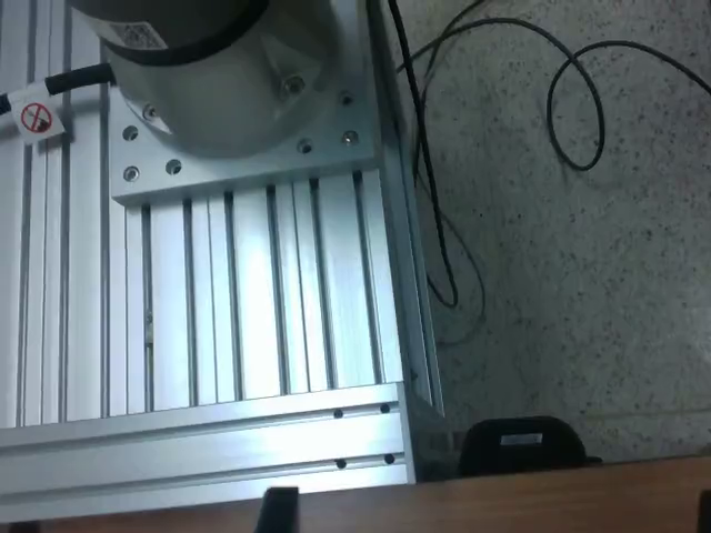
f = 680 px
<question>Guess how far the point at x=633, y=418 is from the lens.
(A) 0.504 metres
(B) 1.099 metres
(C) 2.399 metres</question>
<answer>B</answer>
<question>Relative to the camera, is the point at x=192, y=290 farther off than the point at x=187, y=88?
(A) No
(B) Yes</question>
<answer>B</answer>
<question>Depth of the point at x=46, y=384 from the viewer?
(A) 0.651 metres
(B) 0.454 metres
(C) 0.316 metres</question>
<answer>B</answer>
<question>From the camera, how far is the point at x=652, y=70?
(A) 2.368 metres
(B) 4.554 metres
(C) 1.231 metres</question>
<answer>C</answer>
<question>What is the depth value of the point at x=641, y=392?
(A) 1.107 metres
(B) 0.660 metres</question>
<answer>A</answer>
